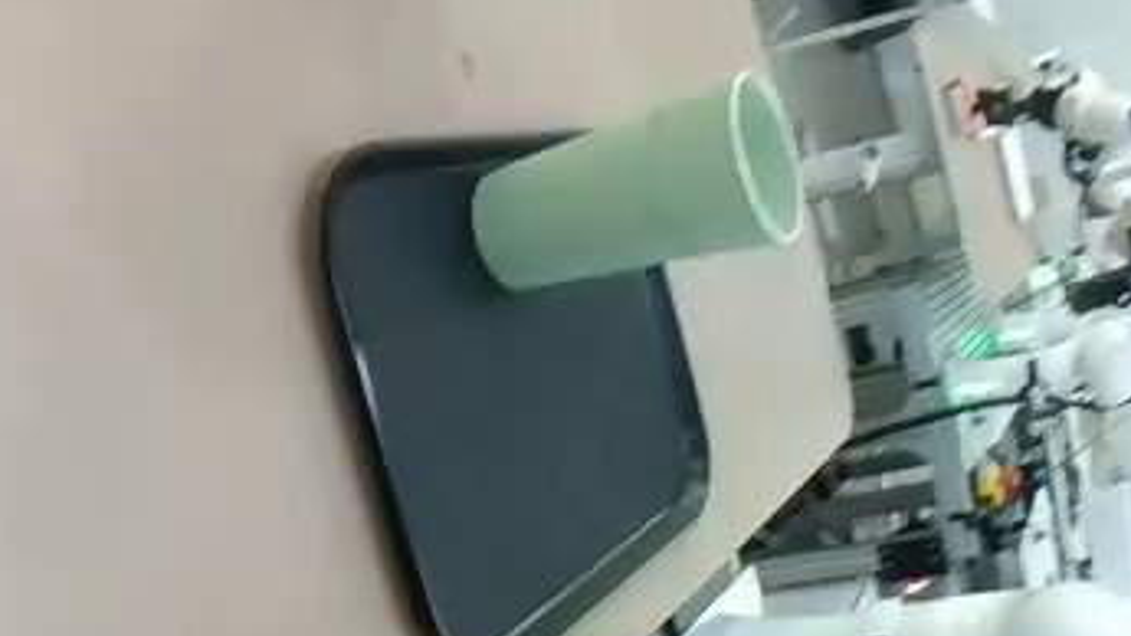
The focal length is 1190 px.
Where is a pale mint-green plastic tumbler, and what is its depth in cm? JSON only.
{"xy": [686, 181], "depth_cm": 55.0}
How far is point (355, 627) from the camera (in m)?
0.488
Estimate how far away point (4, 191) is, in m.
0.361
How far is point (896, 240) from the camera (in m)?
4.237
